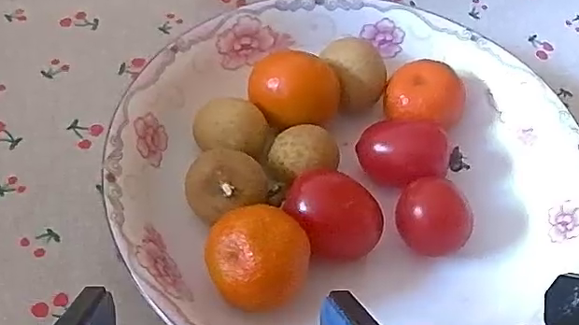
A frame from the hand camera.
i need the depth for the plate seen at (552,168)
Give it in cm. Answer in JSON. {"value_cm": 25.3}
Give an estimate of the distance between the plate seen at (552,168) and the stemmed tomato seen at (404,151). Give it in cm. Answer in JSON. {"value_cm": 6.4}
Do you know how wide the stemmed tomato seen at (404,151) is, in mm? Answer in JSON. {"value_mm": 34}
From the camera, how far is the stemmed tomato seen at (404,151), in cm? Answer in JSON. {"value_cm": 24.8}
